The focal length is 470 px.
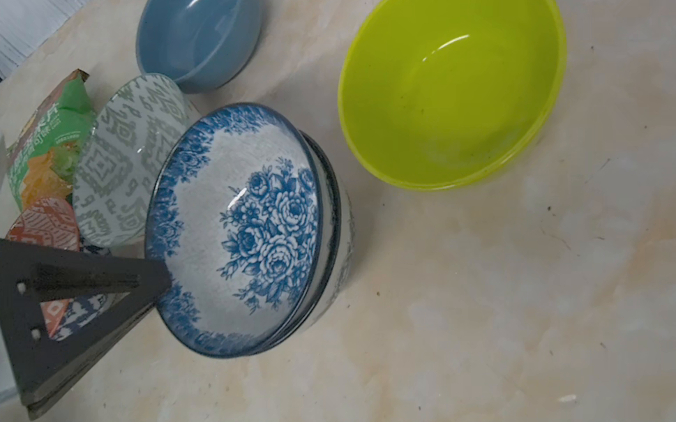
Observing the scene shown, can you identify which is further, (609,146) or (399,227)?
(399,227)

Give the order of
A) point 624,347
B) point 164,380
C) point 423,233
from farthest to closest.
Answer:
point 164,380 → point 423,233 → point 624,347

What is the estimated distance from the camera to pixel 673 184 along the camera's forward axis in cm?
19.7

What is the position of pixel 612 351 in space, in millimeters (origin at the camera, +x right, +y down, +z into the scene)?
(118, 55, 199)

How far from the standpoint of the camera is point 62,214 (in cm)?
38.6

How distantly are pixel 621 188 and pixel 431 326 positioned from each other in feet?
0.36

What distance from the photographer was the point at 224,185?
0.900ft

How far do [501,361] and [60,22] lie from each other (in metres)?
0.60

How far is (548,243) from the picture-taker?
0.22 m

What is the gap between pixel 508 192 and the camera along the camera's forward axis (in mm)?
235

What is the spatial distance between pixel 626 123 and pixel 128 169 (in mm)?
339

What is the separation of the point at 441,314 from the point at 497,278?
0.03 metres

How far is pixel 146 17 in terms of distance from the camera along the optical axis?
37.5 cm

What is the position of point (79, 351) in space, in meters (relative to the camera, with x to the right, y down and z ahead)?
(-0.108, 0.054, 0.210)

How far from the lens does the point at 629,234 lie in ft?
0.67

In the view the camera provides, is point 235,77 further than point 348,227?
Yes

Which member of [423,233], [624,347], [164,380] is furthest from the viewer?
[164,380]

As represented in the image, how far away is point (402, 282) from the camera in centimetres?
25.6

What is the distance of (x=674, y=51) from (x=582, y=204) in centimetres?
8.0

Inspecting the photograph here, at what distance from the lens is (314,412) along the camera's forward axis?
0.888ft

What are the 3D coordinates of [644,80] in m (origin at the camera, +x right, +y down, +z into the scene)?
(0.146, -0.058, 0.210)

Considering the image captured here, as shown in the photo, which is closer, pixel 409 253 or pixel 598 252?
pixel 598 252

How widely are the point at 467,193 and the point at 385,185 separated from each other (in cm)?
4.9
